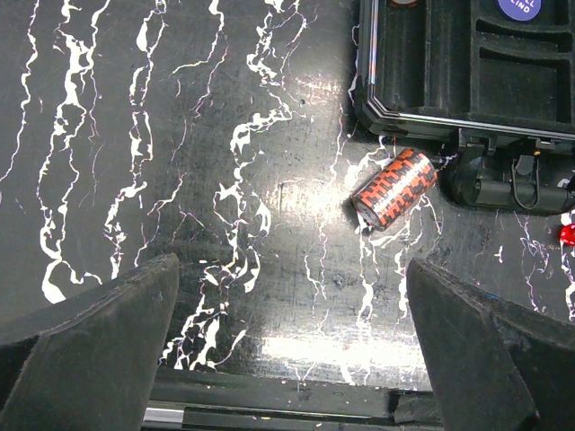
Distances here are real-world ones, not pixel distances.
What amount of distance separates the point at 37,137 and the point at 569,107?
48.3 cm

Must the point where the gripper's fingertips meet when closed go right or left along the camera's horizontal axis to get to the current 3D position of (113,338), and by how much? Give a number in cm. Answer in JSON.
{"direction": "left", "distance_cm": 4.5}

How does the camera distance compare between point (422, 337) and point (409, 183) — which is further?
point (409, 183)

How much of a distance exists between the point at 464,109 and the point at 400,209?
115 millimetres

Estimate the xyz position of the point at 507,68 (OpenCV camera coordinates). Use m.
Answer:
(0.216, -0.144, 0.373)

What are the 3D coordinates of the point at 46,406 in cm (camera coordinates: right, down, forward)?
(-4.5, 3.5, 7.2)

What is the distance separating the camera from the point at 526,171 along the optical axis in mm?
350

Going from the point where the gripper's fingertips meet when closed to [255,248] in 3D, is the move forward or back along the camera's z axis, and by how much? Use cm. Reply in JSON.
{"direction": "forward", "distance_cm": 19.2}

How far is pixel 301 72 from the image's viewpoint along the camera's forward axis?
0.363 m

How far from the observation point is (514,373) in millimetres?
76

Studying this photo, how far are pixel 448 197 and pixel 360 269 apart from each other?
110 mm

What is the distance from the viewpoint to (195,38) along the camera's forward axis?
1.168 feet

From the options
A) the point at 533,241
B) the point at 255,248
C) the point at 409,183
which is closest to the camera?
the point at 409,183

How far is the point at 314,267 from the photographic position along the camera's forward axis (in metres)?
0.344

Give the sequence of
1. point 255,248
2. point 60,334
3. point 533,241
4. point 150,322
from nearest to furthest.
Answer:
point 60,334, point 150,322, point 255,248, point 533,241

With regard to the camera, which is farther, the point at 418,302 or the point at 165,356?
the point at 165,356

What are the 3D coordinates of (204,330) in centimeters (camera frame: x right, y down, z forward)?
(-7.0, 9.8, 32.9)

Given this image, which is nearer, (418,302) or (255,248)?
(418,302)

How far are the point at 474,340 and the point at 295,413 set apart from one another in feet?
0.971

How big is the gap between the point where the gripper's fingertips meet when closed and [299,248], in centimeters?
19.6

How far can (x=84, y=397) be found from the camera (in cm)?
8.4

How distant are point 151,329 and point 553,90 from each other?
43.0 centimetres

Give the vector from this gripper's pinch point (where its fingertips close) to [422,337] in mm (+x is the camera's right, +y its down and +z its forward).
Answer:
(45, 22, -20)

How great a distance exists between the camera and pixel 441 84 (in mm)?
352

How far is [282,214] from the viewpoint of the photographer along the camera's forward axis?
13.63 inches

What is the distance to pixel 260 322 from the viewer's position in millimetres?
334

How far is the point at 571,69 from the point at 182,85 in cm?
36.7
